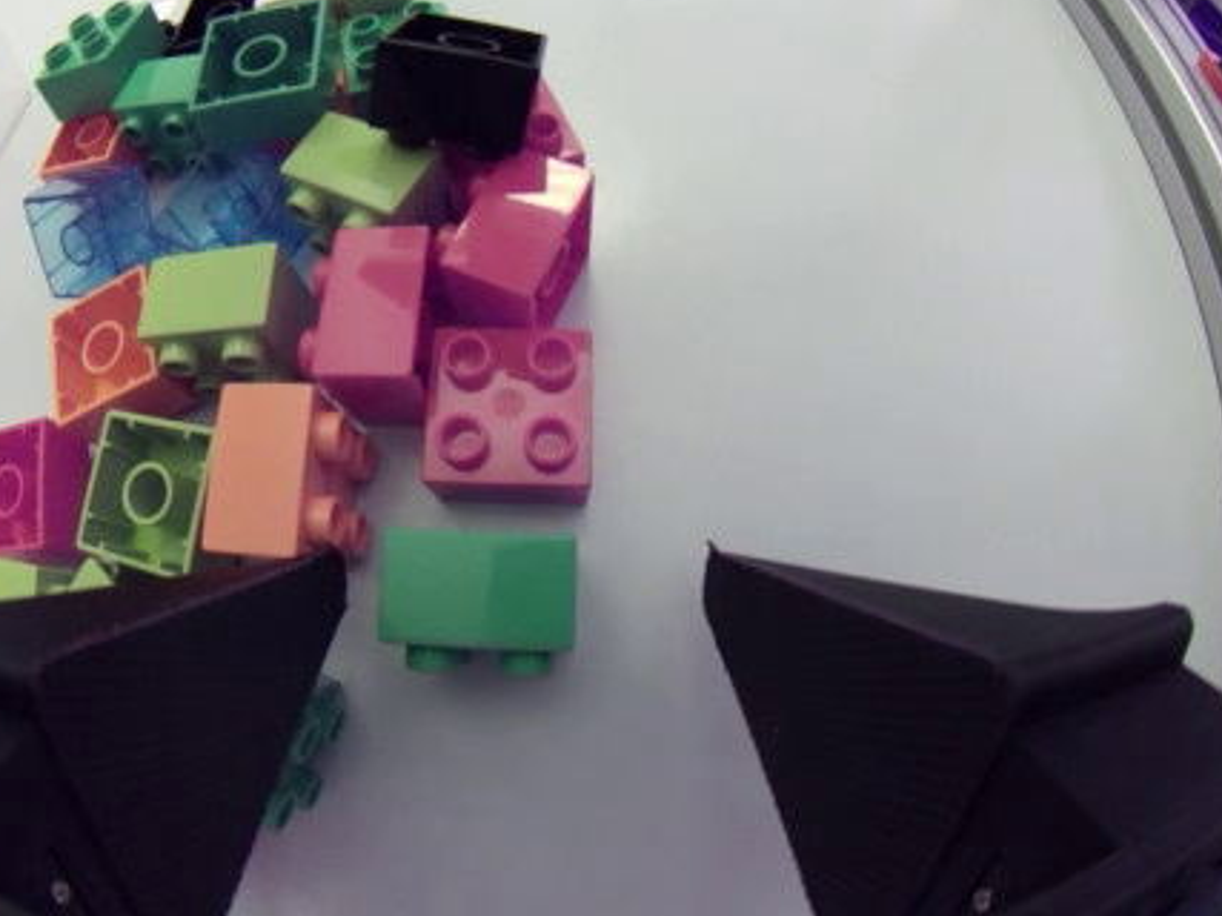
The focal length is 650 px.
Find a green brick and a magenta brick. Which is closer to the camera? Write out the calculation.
Green brick: pixel (476, 588), depth ≈ 9.9 cm
Magenta brick: pixel (507, 430), depth ≈ 12.1 cm
Compare the depths: 9.9 < 12.1
Answer: green brick
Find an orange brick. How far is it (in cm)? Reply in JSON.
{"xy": [293, 462], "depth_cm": 10.8}
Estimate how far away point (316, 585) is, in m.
0.100
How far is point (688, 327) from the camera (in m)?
0.145
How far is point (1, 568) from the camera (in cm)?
10.3
